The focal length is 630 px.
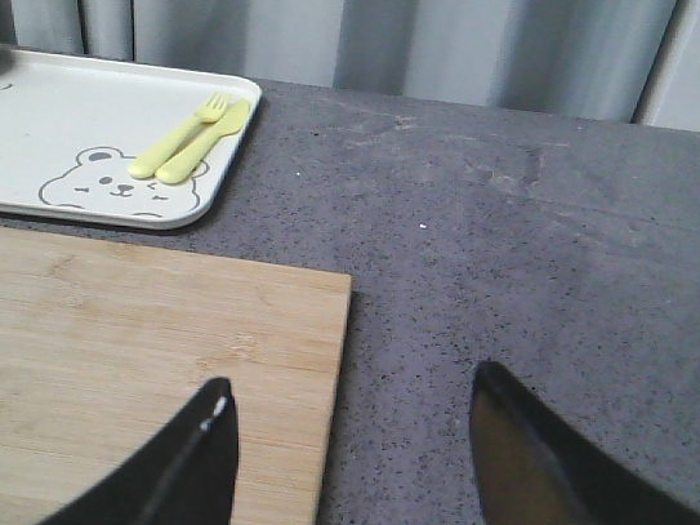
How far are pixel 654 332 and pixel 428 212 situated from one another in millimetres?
180

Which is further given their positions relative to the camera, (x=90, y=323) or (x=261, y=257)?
(x=261, y=257)

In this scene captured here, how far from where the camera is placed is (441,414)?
34.0 cm

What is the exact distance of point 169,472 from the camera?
0.268ft

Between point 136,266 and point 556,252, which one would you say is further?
point 556,252

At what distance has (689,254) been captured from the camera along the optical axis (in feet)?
1.59

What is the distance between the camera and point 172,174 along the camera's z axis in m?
0.49

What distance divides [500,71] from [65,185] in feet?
1.48

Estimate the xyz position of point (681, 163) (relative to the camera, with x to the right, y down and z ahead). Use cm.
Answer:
(31.5, -9.4, 60.7)

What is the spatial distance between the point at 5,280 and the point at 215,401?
320 mm

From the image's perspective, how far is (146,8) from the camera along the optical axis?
66.6cm

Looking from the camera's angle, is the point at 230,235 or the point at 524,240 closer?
the point at 230,235

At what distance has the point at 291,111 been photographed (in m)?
0.63

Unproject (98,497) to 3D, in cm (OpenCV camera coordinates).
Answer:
(-3.0, 2.8, 7.7)

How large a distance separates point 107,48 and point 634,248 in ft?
1.86

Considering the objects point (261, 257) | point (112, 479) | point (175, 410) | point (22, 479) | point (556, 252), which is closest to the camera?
point (112, 479)

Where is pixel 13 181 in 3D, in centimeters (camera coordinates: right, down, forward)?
(-24.9, -6.0, 47.1)

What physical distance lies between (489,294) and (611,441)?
121 millimetres

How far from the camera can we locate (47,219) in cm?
44.1

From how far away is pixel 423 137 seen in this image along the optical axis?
607 mm

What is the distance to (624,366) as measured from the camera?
0.38 m

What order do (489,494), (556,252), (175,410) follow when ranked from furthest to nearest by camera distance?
(556,252)
(175,410)
(489,494)

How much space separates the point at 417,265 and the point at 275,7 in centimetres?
39.5
